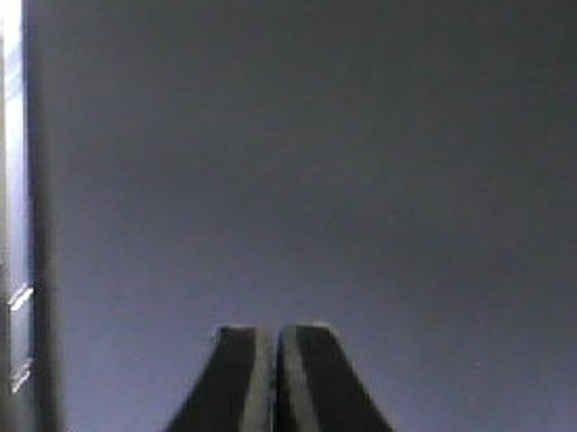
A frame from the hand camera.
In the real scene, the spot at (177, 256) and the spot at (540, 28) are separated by 22 cm, point to point.
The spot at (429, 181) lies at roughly 43 cm from the camera.
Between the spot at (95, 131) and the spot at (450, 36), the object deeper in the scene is the spot at (95, 131).
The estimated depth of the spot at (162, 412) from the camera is 65 cm.
